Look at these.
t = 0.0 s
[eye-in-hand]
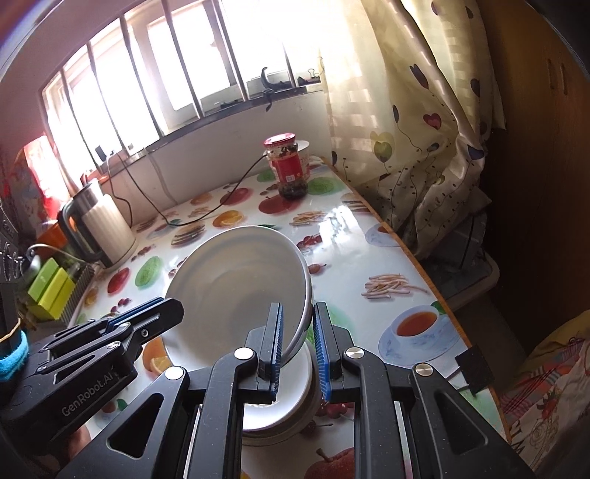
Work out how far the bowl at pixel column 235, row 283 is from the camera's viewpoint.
roughly 6.5 in
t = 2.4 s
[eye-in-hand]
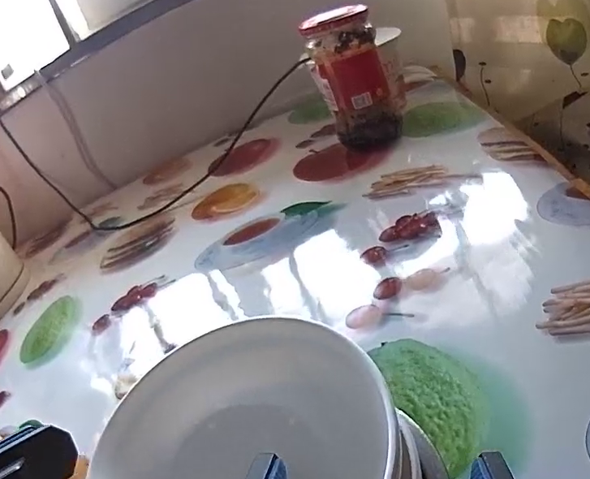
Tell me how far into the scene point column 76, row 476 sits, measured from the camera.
roughly 10.9 in
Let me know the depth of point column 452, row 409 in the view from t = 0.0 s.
roughly 1.7 in
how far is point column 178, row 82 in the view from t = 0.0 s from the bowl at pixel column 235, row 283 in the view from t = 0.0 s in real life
roughly 28.6 in
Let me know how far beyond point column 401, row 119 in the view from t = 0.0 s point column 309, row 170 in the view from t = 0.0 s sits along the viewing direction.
roughly 5.9 in
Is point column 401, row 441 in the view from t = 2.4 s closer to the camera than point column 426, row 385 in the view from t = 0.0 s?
nope
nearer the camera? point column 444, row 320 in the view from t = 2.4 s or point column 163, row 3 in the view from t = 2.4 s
point column 444, row 320 in the view from t = 2.4 s
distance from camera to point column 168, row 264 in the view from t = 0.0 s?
roughly 16.8 in
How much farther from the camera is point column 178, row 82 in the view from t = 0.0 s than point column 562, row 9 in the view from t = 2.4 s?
3.4 in
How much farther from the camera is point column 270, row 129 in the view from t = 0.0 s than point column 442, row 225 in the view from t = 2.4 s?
10.2 in
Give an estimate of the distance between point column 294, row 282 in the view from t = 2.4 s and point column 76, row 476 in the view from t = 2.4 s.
roughly 7.9 in
